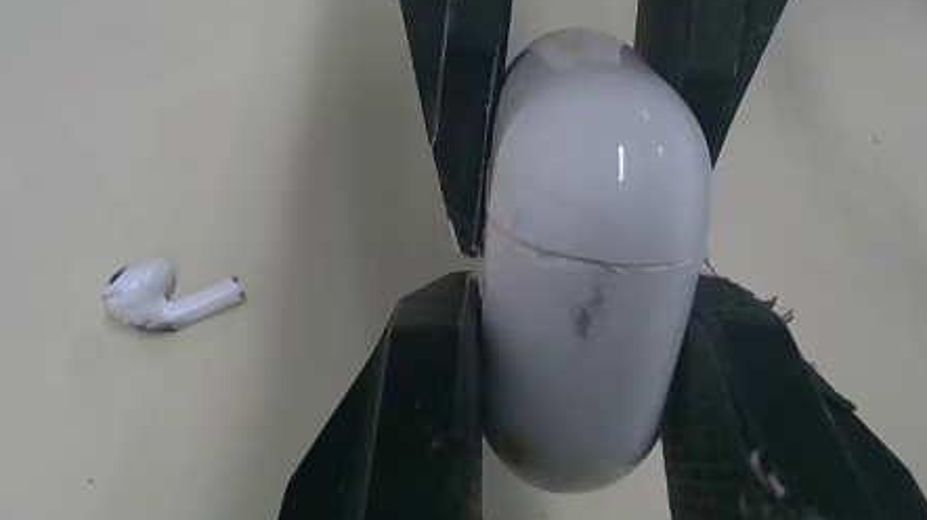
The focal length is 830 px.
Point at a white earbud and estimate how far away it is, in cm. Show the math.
Location: (137, 296)
Edge pixels: (103, 294), (244, 294)
Size in the image = 244 − 103 = 141 px
Actual size ≈ 3.2 cm
Depth = focal length × actual size / size in the image = 830 × 3.2 / 141 = 18.8 cm
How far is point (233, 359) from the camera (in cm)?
18.8
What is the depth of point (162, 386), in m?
0.184
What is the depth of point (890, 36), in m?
0.269
